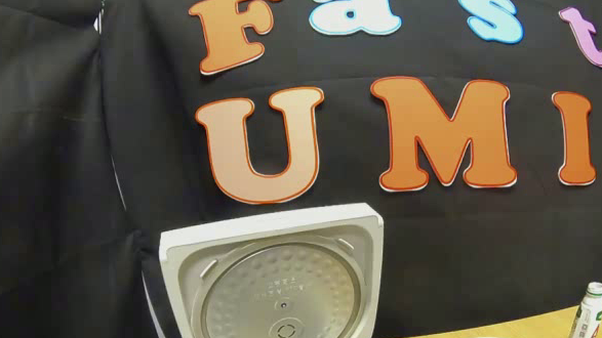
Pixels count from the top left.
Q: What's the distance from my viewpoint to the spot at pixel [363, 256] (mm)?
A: 350 millimeters
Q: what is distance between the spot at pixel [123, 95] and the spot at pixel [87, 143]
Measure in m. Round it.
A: 0.22 meters
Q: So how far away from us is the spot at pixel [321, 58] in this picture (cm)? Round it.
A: 80 centimeters
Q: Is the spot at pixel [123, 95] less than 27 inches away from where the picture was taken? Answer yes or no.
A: no
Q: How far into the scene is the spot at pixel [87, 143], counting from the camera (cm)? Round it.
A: 80 centimeters
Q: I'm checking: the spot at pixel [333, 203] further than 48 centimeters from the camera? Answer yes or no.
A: yes
